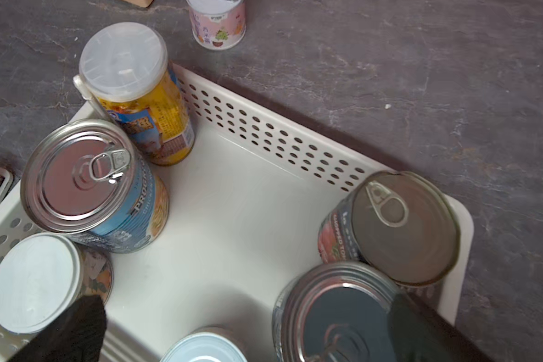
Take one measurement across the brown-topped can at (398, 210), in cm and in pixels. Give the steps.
True span ≈ 7.0 cm
Endpoints: (380, 270), (410, 172)
Span in the image = √((410 − 380)² + (270 − 172)²) = 102 px
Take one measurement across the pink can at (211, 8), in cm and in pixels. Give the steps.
True span ≈ 6.8 cm
Endpoints: (190, 9), (245, 8)
Span in the image = √((245 − 190)² + (9 − 8)²) = 55 px
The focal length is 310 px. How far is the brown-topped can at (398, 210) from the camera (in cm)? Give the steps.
Distance = focal length × true span / span in the image = 310 × 7.0 / 102 = 21.3 cm
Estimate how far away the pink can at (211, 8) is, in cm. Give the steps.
Distance = focal length × true span / span in the image = 310 × 6.8 / 55 = 38.3 cm
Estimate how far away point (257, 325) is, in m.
0.283
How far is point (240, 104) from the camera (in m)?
0.292
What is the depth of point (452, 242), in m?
0.209
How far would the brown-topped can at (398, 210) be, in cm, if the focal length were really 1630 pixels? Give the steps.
Distance = focal length × true span / span in the image = 1630 × 7.0 / 102 = 111.9 cm
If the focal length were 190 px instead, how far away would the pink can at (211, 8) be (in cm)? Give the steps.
Distance = focal length × true span / span in the image = 190 × 6.8 / 55 = 23.5 cm
